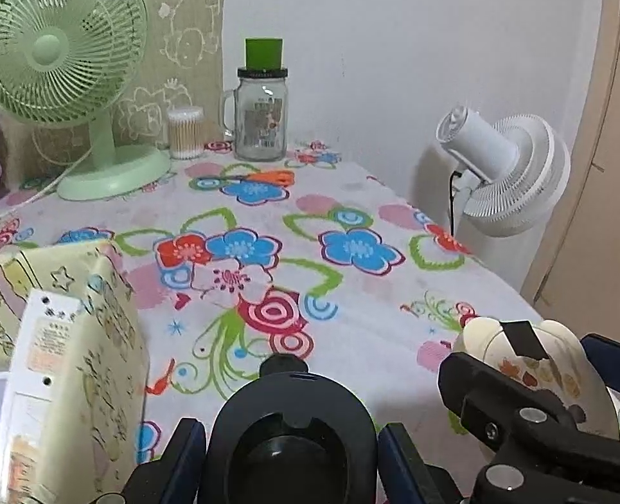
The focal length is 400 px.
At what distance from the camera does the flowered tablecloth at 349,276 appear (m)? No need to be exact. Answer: 0.35 m.
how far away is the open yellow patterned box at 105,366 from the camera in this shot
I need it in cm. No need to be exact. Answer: 15 cm.
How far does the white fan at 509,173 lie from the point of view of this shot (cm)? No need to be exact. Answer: 71 cm.
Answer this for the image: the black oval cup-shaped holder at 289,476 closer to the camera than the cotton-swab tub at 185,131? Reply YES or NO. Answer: YES.
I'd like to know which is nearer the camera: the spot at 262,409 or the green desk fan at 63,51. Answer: The spot at 262,409.
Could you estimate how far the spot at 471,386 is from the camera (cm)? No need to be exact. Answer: 11 cm.
